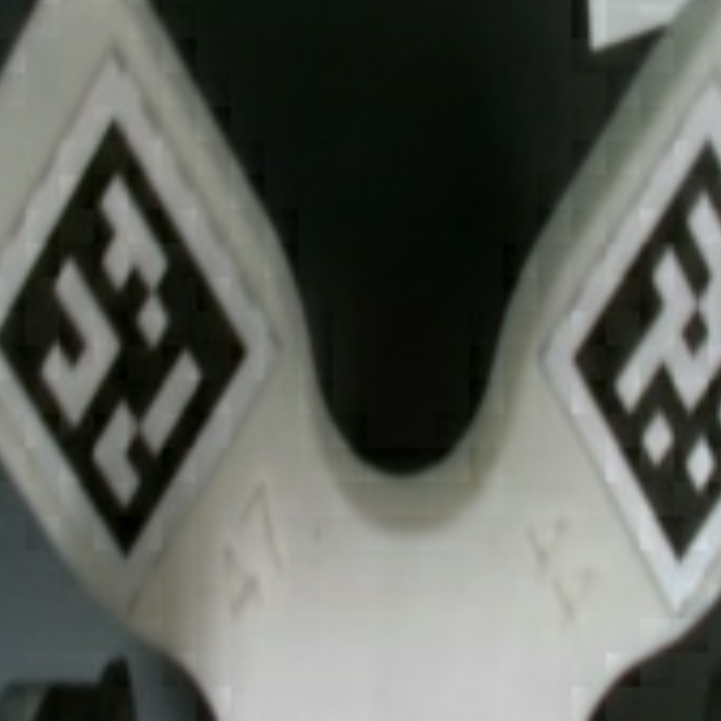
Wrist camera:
Estimate how far from the lens pixel (189, 663) is. Measure in inches. Tell me briefly. Answer: The image puts pixel (189, 663) at a depth of 3.1 inches.
depth from camera for pixel (625, 518)
Measure in inches. Tell me briefly. Answer: By my estimate, pixel (625, 518) is 3.1 inches from the camera.
Measure pixel (66, 330) to pixel (471, 198), straight line. Measure in inches. Answer in a sentence. Answer: A string stretched from pixel (66, 330) to pixel (471, 198) would measure 2.6 inches.
Please estimate how far pixel (236, 573) lies from pixel (211, 266). Measure in inches. Tell me briefly. Answer: From pixel (236, 573) to pixel (211, 266) it is 0.8 inches.
